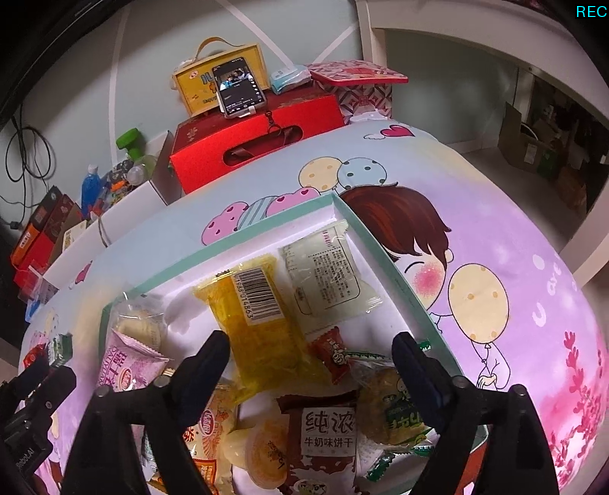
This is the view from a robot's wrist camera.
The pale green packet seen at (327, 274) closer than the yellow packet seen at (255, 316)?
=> no
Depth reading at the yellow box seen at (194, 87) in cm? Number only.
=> 35.8
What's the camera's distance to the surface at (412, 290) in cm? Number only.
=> 14.4
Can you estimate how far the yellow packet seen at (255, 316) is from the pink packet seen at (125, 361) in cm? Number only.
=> 10.8
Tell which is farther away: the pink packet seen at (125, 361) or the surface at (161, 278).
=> surface at (161, 278)
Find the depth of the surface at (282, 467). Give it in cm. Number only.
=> 10.4
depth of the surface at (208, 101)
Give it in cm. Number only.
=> 40.2
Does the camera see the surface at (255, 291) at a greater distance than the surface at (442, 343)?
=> yes
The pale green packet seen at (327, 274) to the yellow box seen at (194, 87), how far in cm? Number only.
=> 52.2
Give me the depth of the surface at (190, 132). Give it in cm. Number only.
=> 38.5
